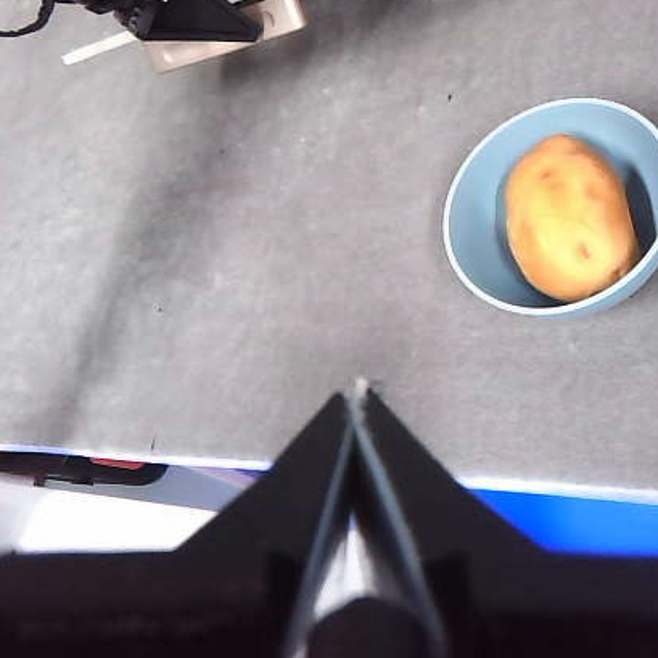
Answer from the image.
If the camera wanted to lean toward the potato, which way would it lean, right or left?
right
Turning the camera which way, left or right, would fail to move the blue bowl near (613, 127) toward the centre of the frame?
left
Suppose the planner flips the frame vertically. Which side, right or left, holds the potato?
right
